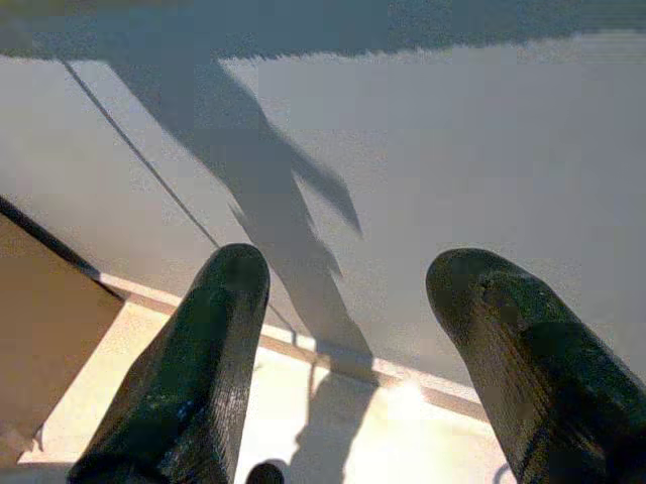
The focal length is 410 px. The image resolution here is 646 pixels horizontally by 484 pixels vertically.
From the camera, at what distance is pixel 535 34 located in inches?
5.87

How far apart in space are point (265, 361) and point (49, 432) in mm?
445

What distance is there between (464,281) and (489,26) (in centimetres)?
11.6

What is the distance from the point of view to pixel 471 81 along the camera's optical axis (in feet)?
0.57

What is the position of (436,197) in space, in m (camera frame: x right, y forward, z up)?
(0.068, 0.245, 0.023)

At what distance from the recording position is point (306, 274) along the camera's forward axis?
0.43 meters

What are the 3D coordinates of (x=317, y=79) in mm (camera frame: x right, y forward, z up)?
(-3, 206, 79)

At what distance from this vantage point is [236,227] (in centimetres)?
39.5

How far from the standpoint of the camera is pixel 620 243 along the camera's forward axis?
8.59 inches

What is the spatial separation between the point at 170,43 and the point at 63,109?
16.7 centimetres

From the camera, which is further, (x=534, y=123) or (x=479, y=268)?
(x=534, y=123)

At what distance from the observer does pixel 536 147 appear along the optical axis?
189 mm

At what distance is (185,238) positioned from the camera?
472 millimetres

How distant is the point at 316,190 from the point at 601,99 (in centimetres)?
17.6

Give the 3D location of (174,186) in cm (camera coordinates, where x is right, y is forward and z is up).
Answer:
(-13.7, 37.4, 4.6)

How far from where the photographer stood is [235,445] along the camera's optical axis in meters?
0.07

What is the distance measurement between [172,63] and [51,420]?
0.84m

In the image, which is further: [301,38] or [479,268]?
[301,38]

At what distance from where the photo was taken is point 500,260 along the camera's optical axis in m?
0.09

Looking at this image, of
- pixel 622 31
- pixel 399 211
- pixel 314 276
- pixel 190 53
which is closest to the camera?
pixel 622 31

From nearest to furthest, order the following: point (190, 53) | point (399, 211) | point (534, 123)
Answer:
point (534, 123), point (190, 53), point (399, 211)

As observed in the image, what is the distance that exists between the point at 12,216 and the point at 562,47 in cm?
89.0

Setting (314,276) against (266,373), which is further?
(266,373)
